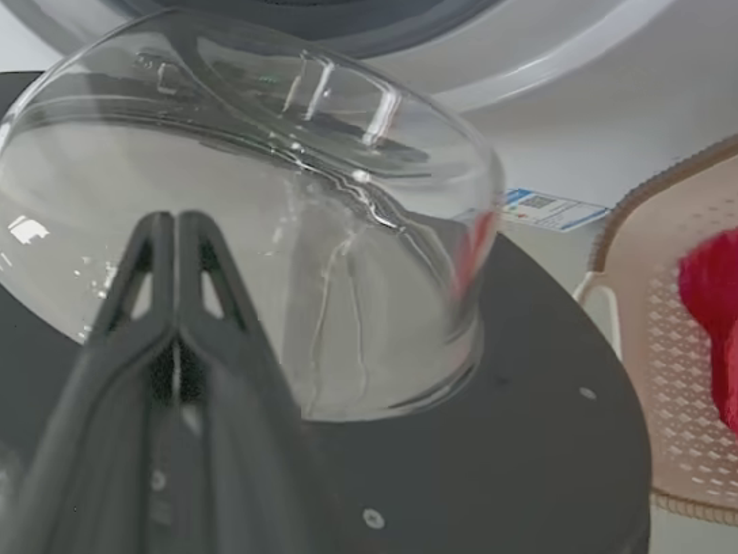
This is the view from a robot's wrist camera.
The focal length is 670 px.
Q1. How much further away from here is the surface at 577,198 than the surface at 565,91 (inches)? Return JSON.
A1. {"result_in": 7.2}

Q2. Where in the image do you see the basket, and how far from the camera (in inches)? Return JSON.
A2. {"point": [673, 351], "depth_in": 24.6}

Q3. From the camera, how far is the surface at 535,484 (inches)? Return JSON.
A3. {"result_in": 11.7}

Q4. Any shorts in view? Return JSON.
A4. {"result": false}

